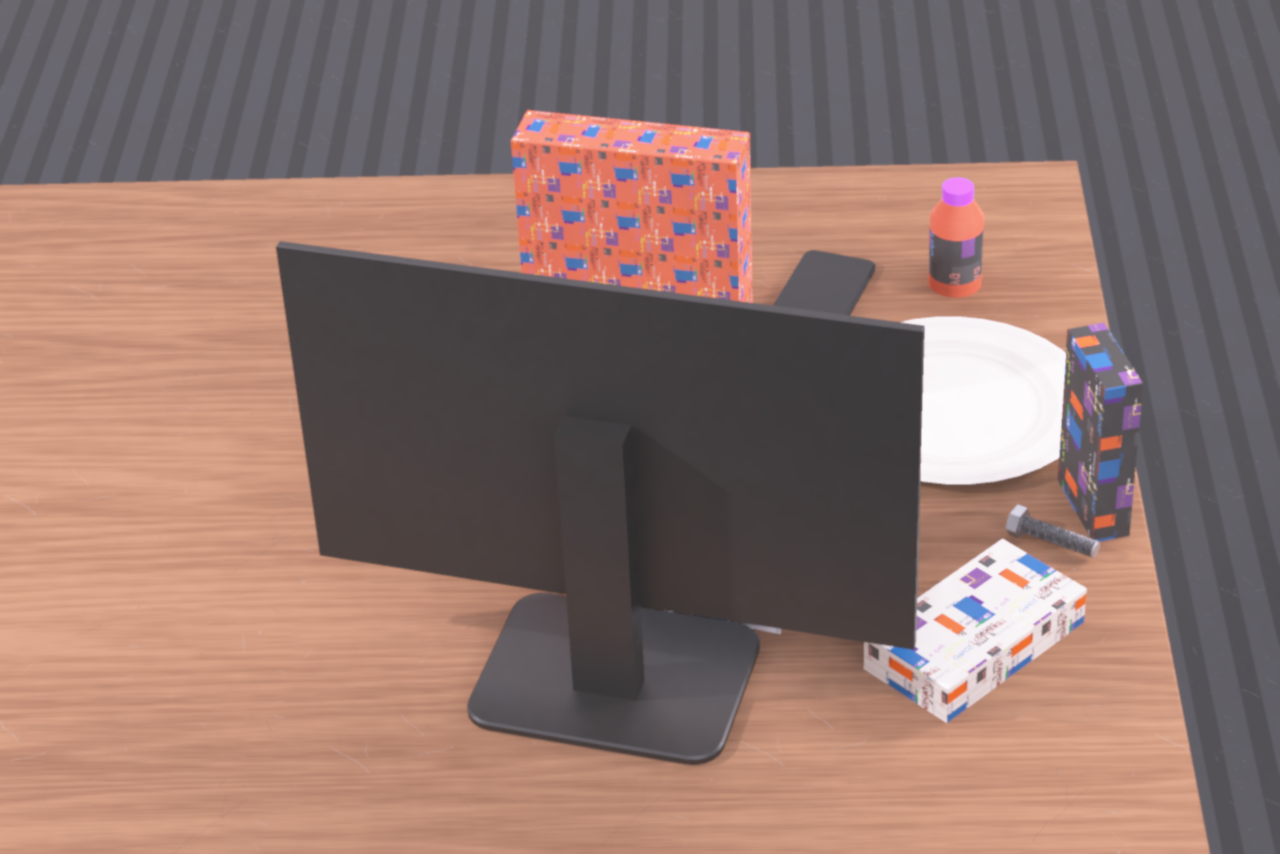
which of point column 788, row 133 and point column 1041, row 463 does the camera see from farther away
point column 788, row 133
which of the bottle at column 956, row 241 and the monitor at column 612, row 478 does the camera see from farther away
the bottle
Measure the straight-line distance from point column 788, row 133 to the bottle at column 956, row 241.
approximately 1.62 meters
